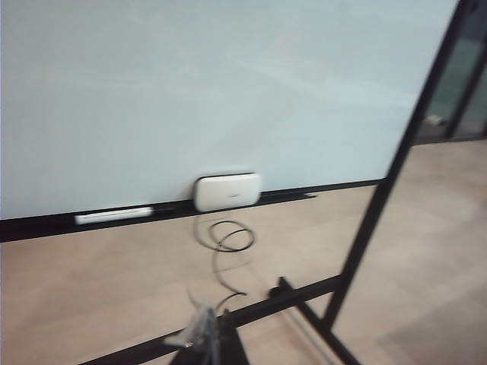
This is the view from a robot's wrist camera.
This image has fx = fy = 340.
the whiteboard near <132, 98> offset from the gripper tips along pointing direction ... 16.0 inches
TCP lateral offset to the whiteboard near <132, 98> ... left: 6.1 inches
